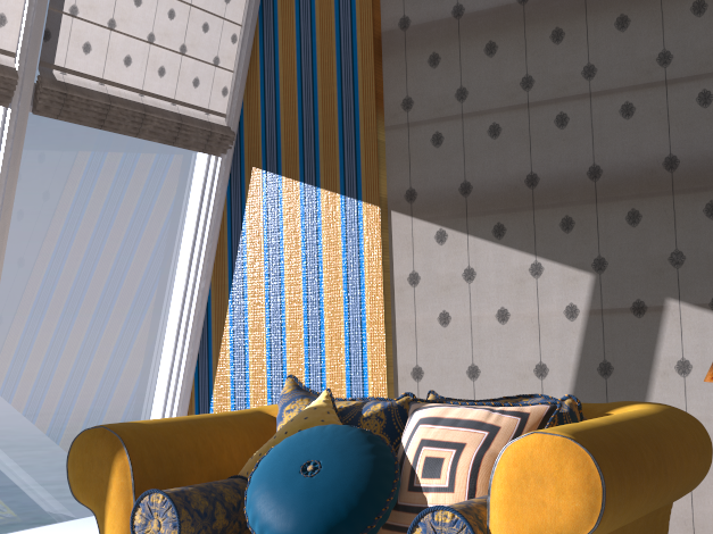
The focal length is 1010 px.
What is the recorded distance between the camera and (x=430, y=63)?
16.8 feet

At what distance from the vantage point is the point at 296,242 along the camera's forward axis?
17.9 ft

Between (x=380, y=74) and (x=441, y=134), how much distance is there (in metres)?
0.52

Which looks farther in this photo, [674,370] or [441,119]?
[441,119]

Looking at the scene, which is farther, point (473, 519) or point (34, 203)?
point (34, 203)

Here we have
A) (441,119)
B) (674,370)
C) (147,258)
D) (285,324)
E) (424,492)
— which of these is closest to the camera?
(424,492)

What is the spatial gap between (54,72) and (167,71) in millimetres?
728

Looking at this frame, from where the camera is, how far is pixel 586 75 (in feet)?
15.3

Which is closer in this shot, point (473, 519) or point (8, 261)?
point (473, 519)

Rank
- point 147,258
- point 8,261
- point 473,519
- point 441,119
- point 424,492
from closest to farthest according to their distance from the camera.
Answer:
point 473,519
point 424,492
point 441,119
point 8,261
point 147,258

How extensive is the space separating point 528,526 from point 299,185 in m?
3.31

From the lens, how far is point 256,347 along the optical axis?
5554 millimetres

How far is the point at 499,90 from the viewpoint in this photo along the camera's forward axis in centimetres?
490

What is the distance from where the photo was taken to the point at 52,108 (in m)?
4.62

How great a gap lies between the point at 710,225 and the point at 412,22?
6.09ft

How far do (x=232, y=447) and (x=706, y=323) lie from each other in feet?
6.97

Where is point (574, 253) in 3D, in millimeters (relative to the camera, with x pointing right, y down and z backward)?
(1012, -61, -4649)

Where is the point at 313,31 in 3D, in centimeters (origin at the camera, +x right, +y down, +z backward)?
(-23, -128, -547)

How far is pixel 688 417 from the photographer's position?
310 centimetres

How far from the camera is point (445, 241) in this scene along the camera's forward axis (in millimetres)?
5010

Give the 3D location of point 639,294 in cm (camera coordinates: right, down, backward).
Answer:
(127, 12, -447)

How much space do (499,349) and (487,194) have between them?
753 millimetres

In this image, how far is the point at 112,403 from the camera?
97.3 feet
